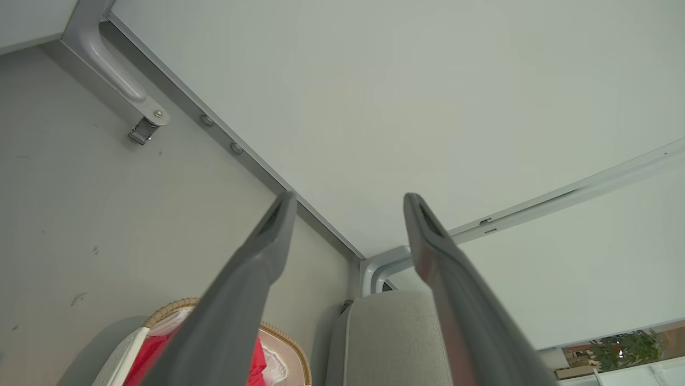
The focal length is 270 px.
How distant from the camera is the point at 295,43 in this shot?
0.519m

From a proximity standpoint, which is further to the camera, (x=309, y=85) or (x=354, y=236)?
(x=354, y=236)

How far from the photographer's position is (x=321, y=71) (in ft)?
1.806

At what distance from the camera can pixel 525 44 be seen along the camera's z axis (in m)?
0.480

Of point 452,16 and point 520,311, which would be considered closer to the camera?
point 452,16

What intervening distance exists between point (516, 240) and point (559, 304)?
467 mm

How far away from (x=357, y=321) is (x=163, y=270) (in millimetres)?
434

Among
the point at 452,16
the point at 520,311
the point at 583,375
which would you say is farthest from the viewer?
the point at 583,375

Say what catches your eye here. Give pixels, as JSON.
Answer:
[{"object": "clothing", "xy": [152, 351]}]

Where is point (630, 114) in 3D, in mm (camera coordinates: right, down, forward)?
(615, -167, 541)

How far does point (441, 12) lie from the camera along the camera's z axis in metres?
0.463

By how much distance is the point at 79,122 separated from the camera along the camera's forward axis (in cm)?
45.8

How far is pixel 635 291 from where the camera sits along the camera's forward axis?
36.90 inches

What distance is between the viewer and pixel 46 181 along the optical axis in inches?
15.36

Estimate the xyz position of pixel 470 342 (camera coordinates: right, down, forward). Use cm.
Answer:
(2.8, 3.3, 5.9)

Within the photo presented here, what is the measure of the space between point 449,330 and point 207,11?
2.088 feet

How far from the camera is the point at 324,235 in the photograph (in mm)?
942

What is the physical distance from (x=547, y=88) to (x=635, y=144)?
0.917 ft
